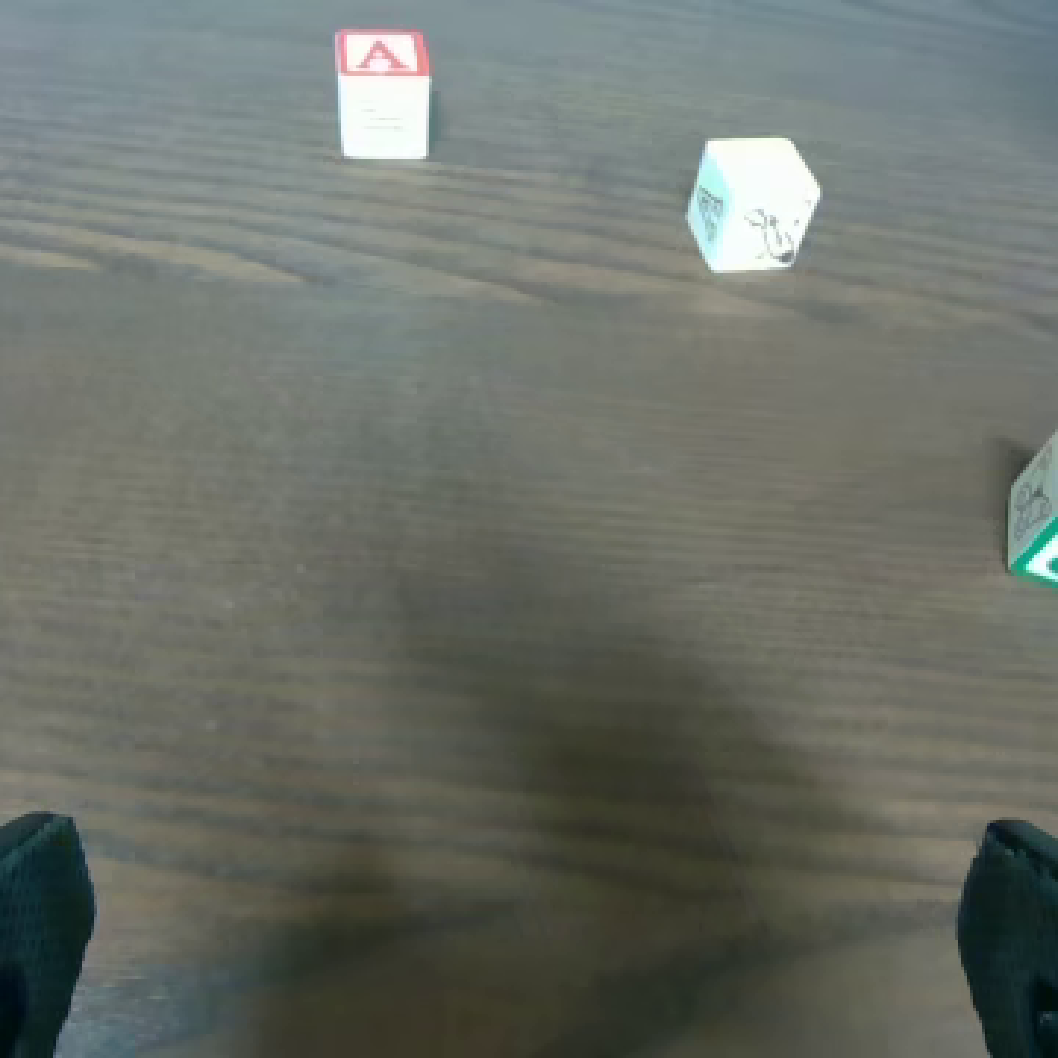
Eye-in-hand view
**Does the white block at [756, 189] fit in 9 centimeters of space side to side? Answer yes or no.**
yes

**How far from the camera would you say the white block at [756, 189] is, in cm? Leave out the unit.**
29.6

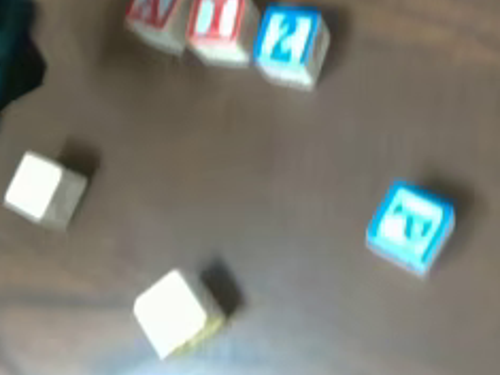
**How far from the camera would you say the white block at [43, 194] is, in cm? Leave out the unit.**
39.4

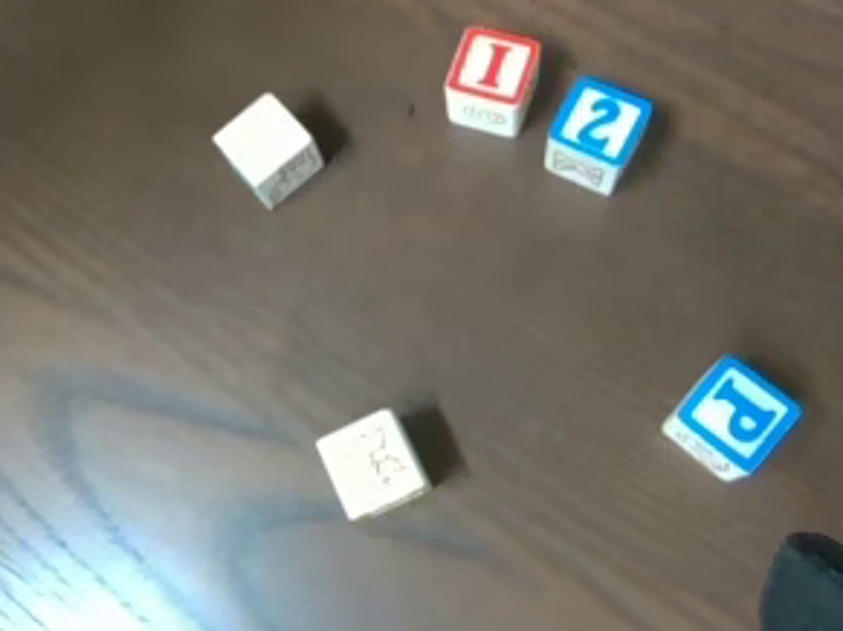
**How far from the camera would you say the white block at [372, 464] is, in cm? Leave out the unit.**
33.2

